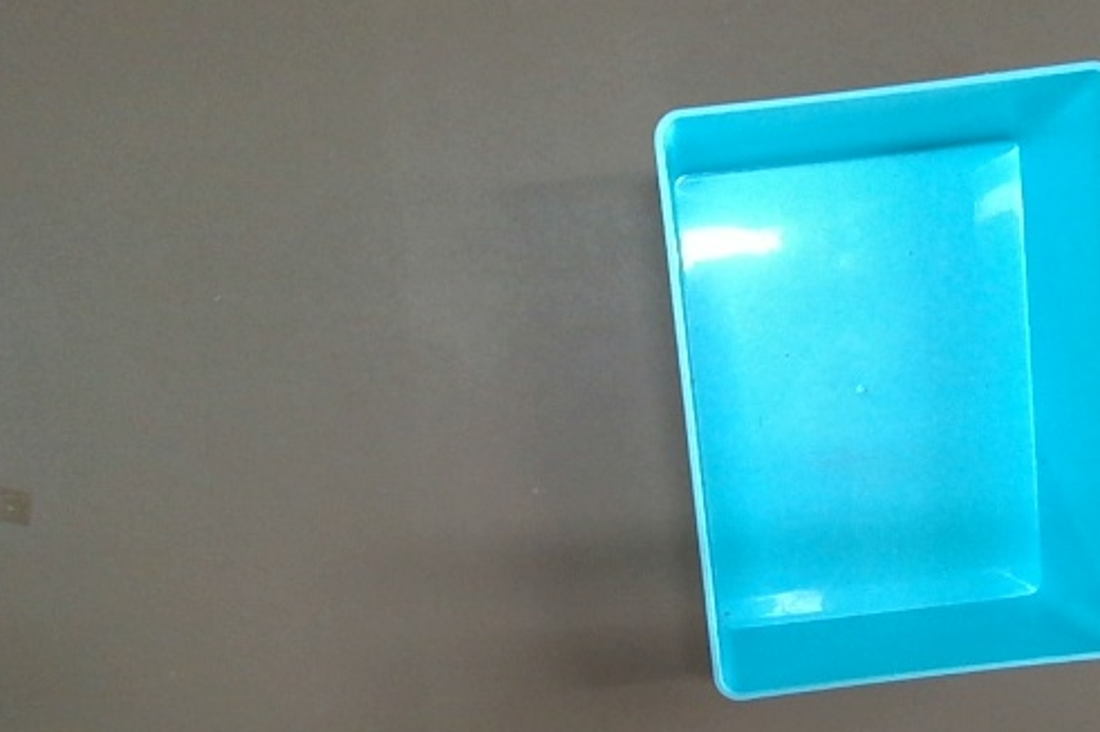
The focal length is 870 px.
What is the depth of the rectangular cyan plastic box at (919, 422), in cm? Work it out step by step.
True size: about 31.6 cm
Opposite edges: (882, 87), (947, 675)
Size in pixels = sqrt((947 - 882)^2 + (675 - 87)^2) = 592 px
Distance from the camera = focal length * true size / size in pixels = 870 * 31.6 / 592 = 46.4 cm
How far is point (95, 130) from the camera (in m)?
0.537
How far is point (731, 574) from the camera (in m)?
0.575
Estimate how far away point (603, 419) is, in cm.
56.2
